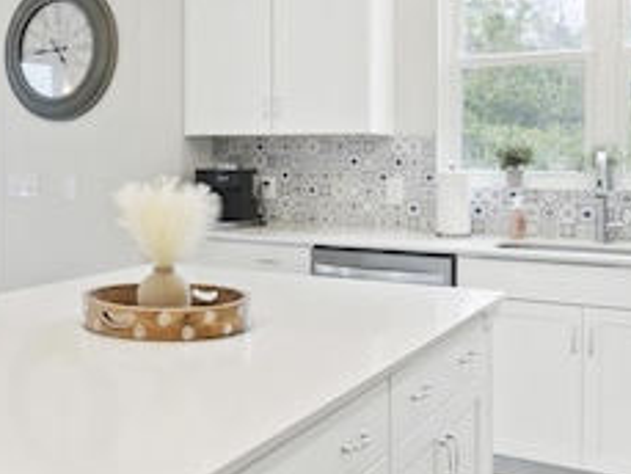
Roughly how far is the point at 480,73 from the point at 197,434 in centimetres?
345

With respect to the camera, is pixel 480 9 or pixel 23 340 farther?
pixel 480 9

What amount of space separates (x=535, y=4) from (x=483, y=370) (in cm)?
233

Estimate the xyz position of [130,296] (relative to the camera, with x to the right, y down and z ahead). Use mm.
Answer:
(-443, 143, 2126)

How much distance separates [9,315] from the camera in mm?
2061

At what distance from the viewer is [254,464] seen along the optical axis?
1307mm

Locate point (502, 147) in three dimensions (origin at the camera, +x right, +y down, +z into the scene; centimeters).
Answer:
(81, -42, 436)

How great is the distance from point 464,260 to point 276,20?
144 centimetres

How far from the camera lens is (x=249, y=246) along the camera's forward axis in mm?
4171

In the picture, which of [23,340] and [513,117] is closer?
[23,340]

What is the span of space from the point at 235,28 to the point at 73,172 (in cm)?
109

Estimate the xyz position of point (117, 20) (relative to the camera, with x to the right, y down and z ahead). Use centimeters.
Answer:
(-96, -106, 422)

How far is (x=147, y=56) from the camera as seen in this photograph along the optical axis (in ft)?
13.9

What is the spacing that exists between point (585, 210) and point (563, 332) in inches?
29.3

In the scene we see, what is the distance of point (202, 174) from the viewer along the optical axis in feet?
14.7

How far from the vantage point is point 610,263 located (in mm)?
3608

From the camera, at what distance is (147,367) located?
165 centimetres

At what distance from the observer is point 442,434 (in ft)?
7.27

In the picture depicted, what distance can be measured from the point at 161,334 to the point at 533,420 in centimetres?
229

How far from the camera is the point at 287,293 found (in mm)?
2514

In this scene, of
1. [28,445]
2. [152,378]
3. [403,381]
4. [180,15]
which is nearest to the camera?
[28,445]

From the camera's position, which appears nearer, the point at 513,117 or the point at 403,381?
the point at 403,381

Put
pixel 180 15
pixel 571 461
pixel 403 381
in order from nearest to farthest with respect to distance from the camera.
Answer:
pixel 403 381
pixel 571 461
pixel 180 15
